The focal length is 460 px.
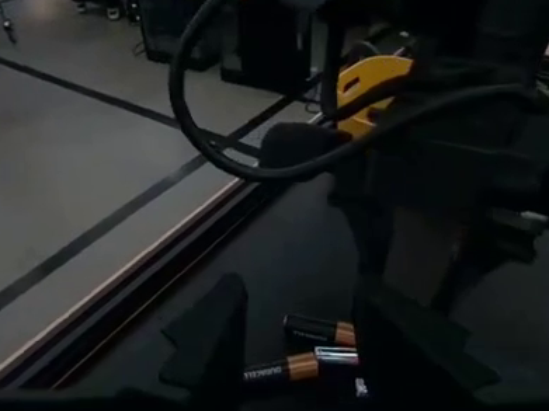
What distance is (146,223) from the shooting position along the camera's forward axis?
5.350 feet

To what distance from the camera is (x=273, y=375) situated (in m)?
0.260

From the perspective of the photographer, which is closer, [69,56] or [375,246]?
[375,246]

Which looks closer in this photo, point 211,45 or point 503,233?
point 503,233

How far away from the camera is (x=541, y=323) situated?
0.292m

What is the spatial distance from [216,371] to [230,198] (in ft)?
1.005

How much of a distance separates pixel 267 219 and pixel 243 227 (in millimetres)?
22

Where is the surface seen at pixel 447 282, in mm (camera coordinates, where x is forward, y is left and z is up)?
(245, -91, -41)

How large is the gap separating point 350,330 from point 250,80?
7.574 ft

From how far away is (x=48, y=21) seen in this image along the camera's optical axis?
344.5 centimetres

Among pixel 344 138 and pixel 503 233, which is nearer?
pixel 503 233

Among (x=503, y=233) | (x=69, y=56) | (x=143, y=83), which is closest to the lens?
(x=503, y=233)

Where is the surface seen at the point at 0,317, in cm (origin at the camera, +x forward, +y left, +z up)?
(131.4, 82.5, -33.8)

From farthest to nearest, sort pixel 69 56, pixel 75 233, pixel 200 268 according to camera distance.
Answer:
pixel 69 56 → pixel 75 233 → pixel 200 268

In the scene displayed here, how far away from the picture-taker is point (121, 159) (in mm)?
1958

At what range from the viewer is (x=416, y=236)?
35.6 cm

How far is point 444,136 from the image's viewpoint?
0.173 m

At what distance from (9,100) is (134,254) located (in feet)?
5.101

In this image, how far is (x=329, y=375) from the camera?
0.267 meters

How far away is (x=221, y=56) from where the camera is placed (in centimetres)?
257.7

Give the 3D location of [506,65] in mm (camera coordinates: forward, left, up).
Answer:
(204, -101, 61)

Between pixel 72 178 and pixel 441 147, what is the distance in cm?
191.6

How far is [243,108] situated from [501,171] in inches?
85.58
